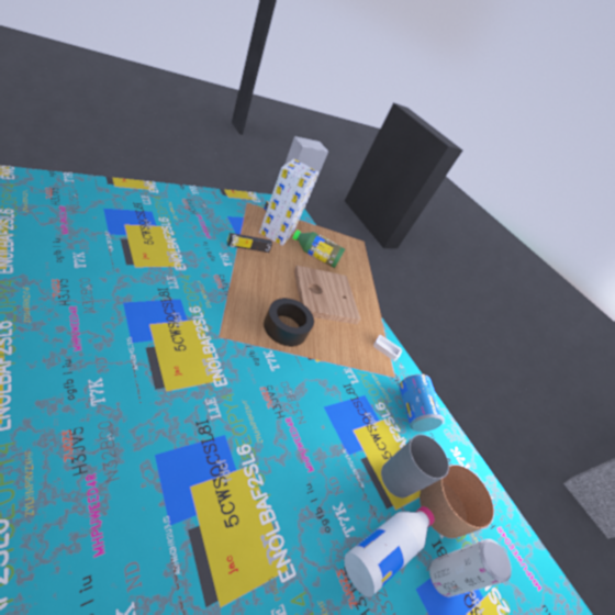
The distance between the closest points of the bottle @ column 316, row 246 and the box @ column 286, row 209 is 0.016 m.
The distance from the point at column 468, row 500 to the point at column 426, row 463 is 0.122 m.
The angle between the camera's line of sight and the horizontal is 40 degrees.
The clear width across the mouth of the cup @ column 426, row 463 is 0.077 m.
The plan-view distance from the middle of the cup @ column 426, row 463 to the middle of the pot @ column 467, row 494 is 0.103 m.
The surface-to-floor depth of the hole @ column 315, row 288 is 0.016 m.
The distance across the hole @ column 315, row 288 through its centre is 0.042 m.
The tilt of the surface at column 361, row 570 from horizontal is 89 degrees.
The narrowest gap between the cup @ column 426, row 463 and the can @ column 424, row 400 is 0.080 m.
